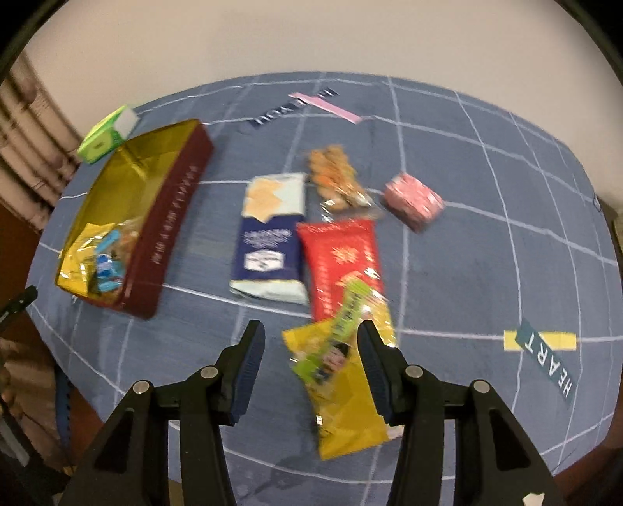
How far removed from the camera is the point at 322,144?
0.816 feet

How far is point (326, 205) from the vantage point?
0.662 feet

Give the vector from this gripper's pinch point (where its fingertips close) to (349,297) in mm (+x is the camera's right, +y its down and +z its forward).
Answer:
(25, -15, 25)

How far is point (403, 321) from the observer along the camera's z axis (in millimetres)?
170

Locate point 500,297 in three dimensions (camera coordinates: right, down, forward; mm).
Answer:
(171, 29, 164)

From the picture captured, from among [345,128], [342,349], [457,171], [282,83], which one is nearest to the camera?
[342,349]

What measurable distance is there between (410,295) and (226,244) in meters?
0.166

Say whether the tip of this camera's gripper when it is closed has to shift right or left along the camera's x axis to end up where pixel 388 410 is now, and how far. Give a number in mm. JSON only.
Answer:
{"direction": "right", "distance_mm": 25}

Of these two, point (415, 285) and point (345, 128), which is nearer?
point (415, 285)

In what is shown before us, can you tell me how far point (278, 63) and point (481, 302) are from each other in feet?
1.603

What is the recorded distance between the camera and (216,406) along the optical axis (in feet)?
0.208

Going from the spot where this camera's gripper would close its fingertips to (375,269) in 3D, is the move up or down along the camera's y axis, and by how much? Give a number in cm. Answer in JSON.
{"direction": "up", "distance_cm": 3.3}

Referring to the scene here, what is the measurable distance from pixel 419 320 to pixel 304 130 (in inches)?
9.68

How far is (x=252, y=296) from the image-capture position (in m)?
0.188

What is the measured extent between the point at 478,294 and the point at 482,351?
0.049 m

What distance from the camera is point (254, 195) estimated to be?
0.210 m

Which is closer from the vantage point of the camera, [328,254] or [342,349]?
[342,349]

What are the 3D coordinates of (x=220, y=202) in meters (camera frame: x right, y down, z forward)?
(-0.094, -0.065, 0.233)

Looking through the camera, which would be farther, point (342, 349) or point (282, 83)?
point (282, 83)

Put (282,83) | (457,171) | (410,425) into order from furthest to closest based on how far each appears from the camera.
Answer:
1. (282,83)
2. (457,171)
3. (410,425)

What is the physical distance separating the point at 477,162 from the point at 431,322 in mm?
211

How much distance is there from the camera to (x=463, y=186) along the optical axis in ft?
0.693

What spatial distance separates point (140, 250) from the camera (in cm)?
17.0

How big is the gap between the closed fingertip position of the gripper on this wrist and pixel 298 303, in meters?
0.055

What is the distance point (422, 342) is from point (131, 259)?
0.244m

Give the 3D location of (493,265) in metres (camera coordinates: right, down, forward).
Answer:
(0.171, 0.000, 0.176)

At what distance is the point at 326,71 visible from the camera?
1.093 ft
